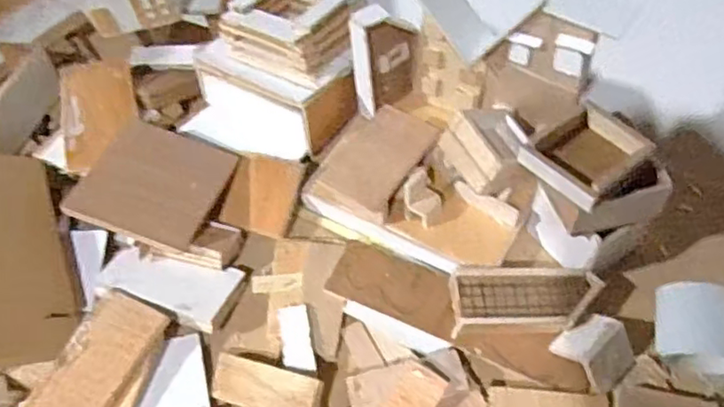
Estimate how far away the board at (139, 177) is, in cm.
50.9
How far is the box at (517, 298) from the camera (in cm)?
46.2
